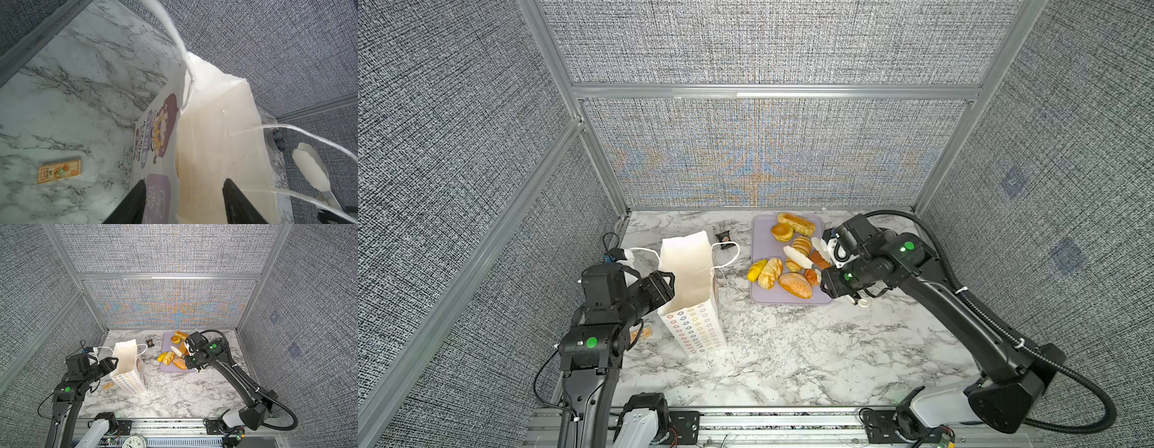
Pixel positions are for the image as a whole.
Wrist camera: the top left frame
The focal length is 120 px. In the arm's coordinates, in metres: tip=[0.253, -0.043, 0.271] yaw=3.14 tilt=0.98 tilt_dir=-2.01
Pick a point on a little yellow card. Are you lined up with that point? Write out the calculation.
Little yellow card: at (58, 172)
Where the gripper would land, going straight down: (154, 181)
Gap right in the picture ≈ -0.117 m
Gap up in the picture ≈ 0.009 m
Picture right, in the arm's axes = (cos(yaw), sin(yaw)) = (cos(3.14), sin(3.14)) = (-1.000, 0.002)
Picture up, in the arm's axes = (-sin(yaw), cos(yaw)) = (-0.002, -1.000)
Move = gap right * picture right + gap up * picture up = -0.117 * (-1.000, 0.002) + 0.009 * (-0.002, -1.000) = (0.117, -0.009) m
Target = tip + move = (0.253, -0.043) + (0.117, -0.009) = (0.370, -0.052) m
Length of the move = sqrt(0.117^2 + (-0.009)^2) = 0.117 m
Lined up (within 0.02 m)? 0.117 >= 0.02, so no
